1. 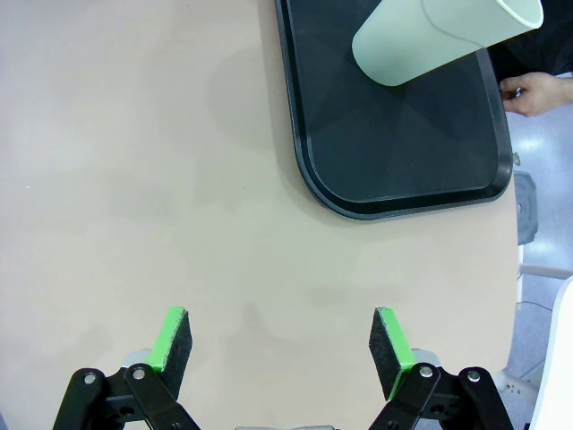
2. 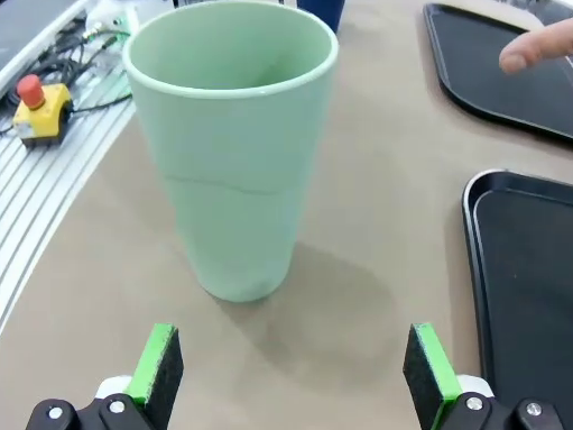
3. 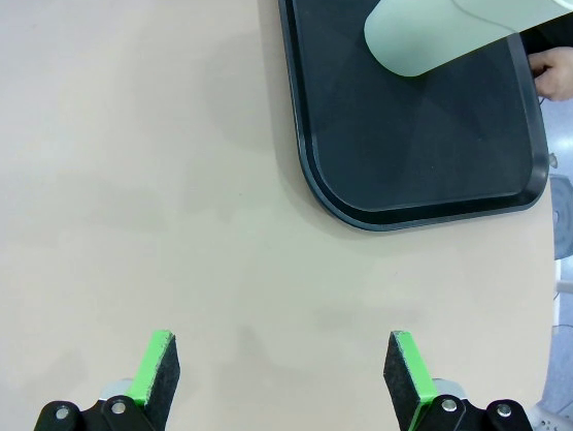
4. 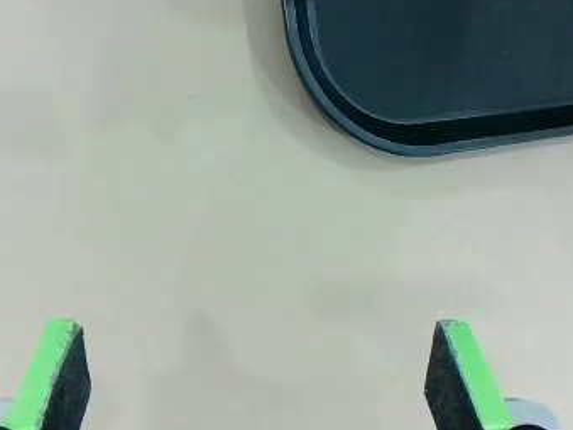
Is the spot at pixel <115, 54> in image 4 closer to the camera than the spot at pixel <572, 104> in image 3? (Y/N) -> Y
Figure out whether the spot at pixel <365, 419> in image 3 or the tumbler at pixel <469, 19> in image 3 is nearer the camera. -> the tumbler at pixel <469, 19> in image 3
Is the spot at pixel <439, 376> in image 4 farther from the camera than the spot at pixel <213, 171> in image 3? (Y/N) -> N
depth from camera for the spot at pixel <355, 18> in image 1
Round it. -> 27 cm
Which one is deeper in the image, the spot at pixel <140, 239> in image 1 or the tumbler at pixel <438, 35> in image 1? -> the spot at pixel <140, 239> in image 1
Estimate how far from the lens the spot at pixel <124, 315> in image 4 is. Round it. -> 25 cm
